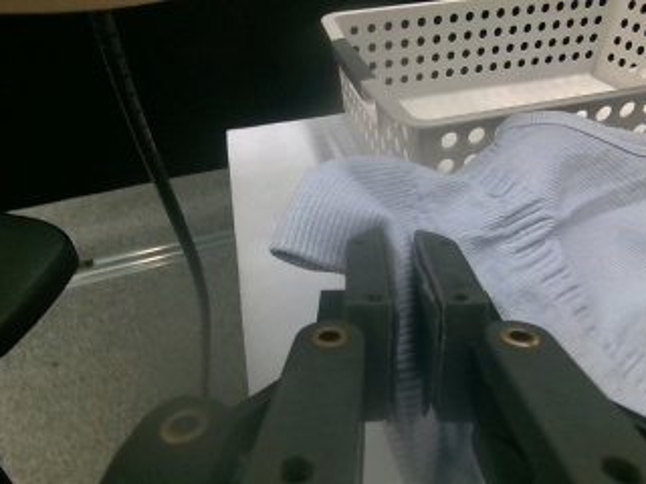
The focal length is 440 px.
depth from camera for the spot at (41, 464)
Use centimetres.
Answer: 91
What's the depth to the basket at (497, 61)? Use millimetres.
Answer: 399
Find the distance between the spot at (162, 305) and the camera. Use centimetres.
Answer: 120
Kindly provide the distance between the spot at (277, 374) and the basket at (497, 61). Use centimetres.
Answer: 35
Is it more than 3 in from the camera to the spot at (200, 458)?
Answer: No
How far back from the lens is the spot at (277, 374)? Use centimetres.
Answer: 21
